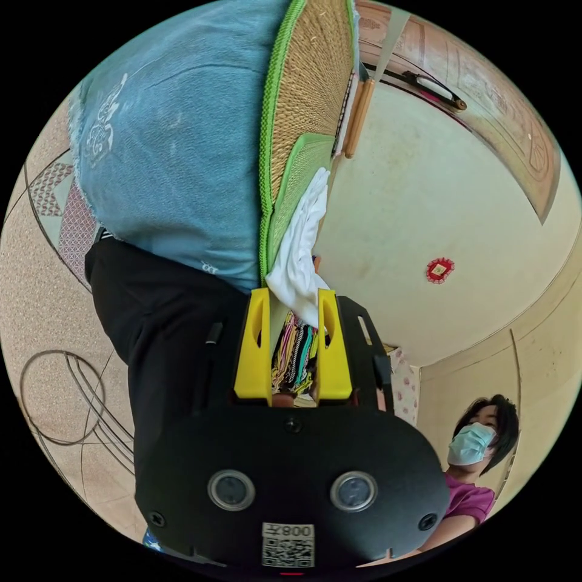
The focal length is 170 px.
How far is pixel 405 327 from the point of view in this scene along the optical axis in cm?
219.7

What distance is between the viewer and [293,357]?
1.155 metres

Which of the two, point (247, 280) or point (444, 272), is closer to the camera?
point (247, 280)

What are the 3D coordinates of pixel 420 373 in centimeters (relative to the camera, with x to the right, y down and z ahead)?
(291.3, 180.9, 296.9)

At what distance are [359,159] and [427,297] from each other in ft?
5.486

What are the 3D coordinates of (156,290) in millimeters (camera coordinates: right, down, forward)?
(-199, -5, 202)

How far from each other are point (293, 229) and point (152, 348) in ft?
0.864

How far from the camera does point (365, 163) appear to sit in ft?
3.126

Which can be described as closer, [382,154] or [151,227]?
[151,227]

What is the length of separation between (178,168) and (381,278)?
1.949 metres

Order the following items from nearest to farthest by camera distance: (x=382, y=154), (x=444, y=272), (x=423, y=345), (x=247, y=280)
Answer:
(x=247, y=280), (x=382, y=154), (x=444, y=272), (x=423, y=345)

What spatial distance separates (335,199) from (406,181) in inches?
23.51

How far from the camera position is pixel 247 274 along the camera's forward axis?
23.0 cm

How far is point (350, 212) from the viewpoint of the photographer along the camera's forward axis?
4.299ft

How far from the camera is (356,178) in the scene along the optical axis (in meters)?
1.070

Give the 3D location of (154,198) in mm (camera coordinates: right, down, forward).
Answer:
(-139, -96, 121)

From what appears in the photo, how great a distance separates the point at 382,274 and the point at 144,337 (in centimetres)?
193.2

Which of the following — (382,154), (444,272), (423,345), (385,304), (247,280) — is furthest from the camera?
(423,345)

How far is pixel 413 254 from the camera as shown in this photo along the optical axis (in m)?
1.368

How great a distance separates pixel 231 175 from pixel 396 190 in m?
1.416

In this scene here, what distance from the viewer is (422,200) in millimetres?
975

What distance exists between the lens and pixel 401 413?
76.15 inches

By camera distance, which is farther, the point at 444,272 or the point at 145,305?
the point at 444,272
